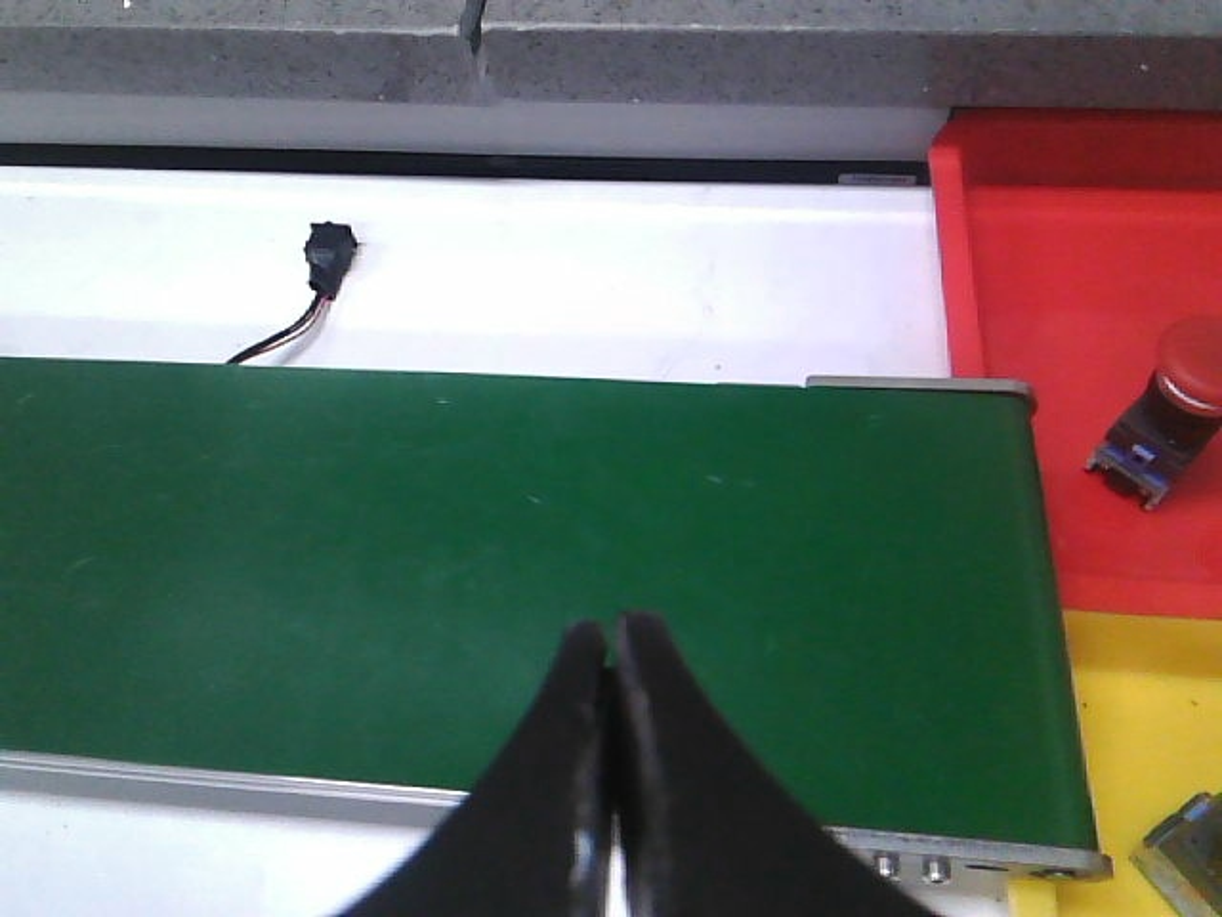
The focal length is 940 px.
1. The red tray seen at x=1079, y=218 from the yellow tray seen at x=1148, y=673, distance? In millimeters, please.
221 millimeters
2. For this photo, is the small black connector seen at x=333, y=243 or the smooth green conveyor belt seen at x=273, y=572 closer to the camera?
the smooth green conveyor belt
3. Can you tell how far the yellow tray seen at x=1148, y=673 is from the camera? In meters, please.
0.336 meters
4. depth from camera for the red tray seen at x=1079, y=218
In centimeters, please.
44.9 centimeters
